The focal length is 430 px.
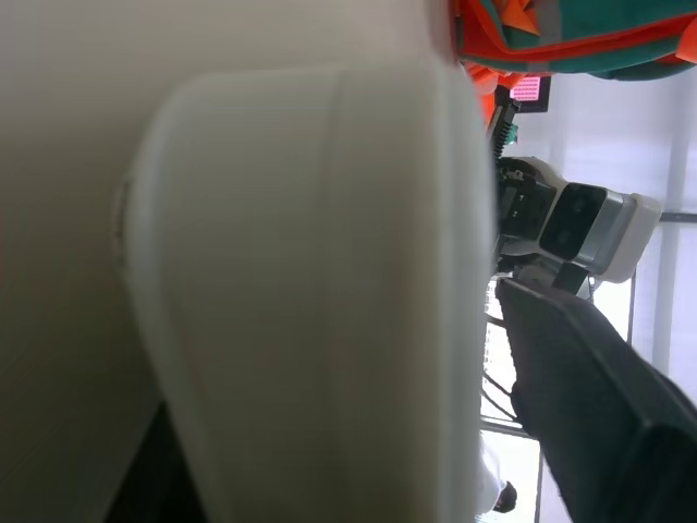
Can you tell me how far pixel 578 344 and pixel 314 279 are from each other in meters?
0.045

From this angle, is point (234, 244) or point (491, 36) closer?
point (234, 244)

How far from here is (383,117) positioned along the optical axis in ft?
0.199

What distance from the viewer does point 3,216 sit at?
6.3 cm

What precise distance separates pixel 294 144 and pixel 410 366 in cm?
3.5

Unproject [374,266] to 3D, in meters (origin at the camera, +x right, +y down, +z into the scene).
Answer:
(0.003, 0.000, 0.057)

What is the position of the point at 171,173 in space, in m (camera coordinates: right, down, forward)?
(-0.025, -0.013, 0.062)

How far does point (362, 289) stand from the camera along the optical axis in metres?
0.057

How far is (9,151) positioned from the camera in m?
0.063

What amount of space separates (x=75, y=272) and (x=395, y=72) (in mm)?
61

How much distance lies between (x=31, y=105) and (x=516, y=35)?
0.320 m

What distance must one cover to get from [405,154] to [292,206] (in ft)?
0.055

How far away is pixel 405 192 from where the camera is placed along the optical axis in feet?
0.187

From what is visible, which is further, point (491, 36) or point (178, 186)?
point (491, 36)

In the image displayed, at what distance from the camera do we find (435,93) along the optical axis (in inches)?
2.44

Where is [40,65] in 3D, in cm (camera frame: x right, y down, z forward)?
(-4.8, -3.1, 6.5)

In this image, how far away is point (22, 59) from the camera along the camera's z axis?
64mm

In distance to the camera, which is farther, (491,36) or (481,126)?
(491,36)

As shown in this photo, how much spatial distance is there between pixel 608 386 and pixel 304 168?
0.055 metres

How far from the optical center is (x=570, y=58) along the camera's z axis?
298 millimetres

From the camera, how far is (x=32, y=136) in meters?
0.065
